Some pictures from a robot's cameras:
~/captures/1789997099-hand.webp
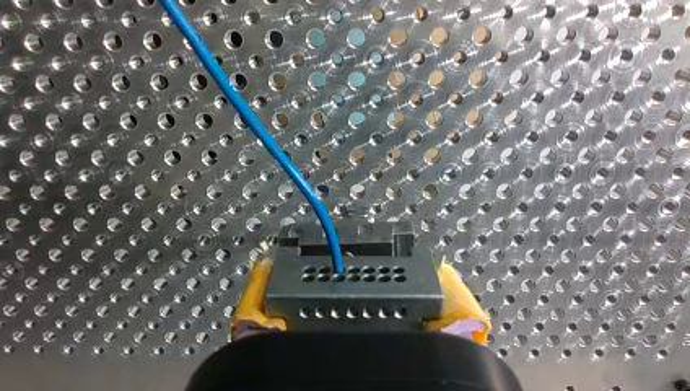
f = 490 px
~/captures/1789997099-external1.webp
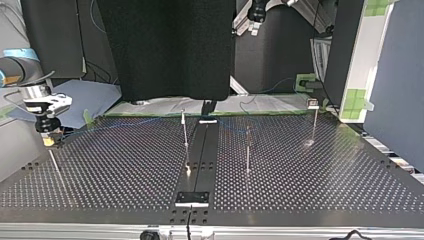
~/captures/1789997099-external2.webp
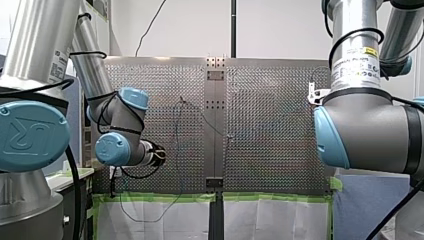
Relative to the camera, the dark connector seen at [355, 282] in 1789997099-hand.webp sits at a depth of 117 mm.
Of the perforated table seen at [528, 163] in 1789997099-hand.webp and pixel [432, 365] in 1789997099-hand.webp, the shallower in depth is pixel [432, 365] in 1789997099-hand.webp.
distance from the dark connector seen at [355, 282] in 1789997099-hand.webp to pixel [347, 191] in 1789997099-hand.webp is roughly 157 mm
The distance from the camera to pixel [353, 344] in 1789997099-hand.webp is 83 mm.
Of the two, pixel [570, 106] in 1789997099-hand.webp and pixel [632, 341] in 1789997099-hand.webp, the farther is pixel [632, 341] in 1789997099-hand.webp.
